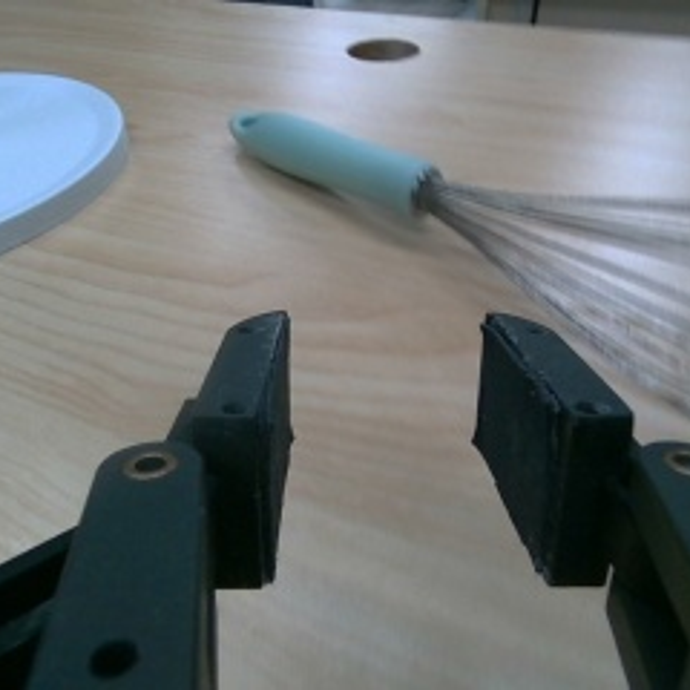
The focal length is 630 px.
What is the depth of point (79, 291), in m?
0.23
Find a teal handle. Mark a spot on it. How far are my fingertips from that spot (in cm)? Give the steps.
Where the fingertips would meet: pixel (398, 381), depth ~ 11.2 cm
Teal handle: pixel (323, 156), depth ~ 25.9 cm
Forward = object depth - fingertip depth = 25.9 - 11.2 = 14.7 cm
Right of the fingertips ~ -2.0 cm
Down from the fingertips ~ -8.5 cm
Total distance = sqrt(forward**2 + right**2 + down**2) = sqrt(14.7**2 + (-2.0)**2 + (-8.5)**2) = 17.1 cm
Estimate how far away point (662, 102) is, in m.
0.34
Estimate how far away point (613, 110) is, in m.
0.34
